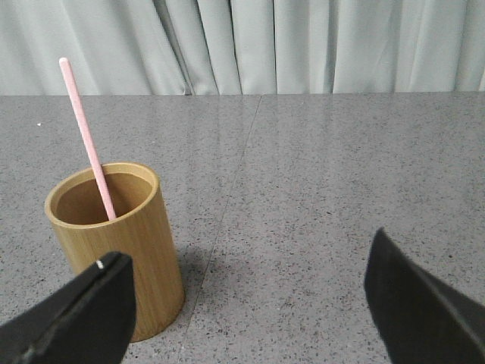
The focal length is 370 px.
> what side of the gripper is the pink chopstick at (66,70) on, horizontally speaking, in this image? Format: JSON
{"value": "left"}
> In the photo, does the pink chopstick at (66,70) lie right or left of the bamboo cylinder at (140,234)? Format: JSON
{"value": "left"}
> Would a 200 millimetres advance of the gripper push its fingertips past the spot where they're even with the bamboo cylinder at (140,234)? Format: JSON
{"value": true}
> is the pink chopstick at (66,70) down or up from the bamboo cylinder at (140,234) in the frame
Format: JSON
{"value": "up"}
